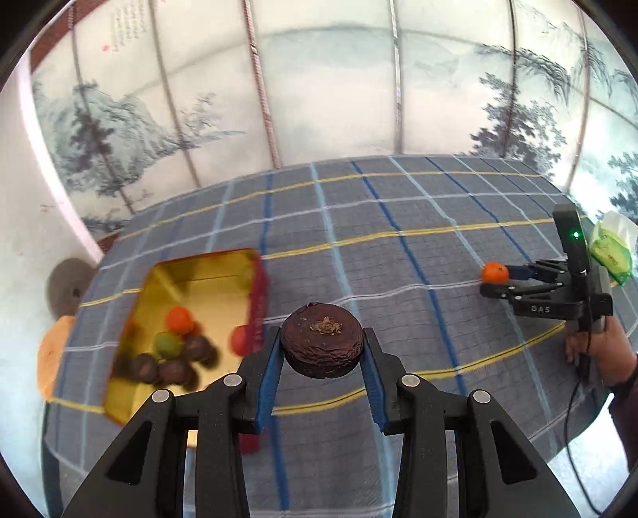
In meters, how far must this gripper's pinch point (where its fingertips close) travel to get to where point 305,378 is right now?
0.125

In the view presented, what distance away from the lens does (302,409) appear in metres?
0.206

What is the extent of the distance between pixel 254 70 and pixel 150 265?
73.1cm

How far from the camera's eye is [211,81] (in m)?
0.672

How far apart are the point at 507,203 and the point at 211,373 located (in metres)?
0.617

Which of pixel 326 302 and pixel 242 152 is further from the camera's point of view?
pixel 242 152

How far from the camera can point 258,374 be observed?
0.258 ft

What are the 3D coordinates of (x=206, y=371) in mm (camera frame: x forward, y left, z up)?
(241, 129, -116)

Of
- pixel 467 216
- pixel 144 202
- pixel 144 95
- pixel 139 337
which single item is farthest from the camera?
pixel 144 202

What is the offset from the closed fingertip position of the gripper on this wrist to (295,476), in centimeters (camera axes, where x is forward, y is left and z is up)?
(2.8, 2.2, -14.9)

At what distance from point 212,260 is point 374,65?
2.806 feet

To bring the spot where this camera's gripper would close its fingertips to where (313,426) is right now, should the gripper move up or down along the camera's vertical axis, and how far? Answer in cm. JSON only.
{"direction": "down", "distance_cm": 11.1}

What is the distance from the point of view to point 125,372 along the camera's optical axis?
0.682ft

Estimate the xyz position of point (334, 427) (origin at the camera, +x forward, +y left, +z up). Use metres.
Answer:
(0.190, -0.013, -0.144)

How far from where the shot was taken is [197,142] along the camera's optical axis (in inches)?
35.64

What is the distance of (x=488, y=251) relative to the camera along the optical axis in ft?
1.044

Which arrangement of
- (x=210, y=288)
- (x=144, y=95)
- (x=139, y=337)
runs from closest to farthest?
(x=139, y=337) → (x=210, y=288) → (x=144, y=95)

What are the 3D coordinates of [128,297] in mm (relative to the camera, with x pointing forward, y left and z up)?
(334, 338, -50)

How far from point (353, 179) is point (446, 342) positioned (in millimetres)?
396

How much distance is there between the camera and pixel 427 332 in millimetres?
245

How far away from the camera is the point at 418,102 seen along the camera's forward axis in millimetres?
720

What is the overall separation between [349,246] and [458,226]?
19.7 centimetres

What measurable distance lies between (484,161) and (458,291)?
0.556 metres

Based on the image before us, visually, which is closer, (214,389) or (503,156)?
(214,389)

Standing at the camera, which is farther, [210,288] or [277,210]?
[277,210]

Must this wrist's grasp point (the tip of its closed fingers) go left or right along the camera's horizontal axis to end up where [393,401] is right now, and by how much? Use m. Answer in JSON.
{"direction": "right", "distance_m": 0.024}

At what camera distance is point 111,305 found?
325mm
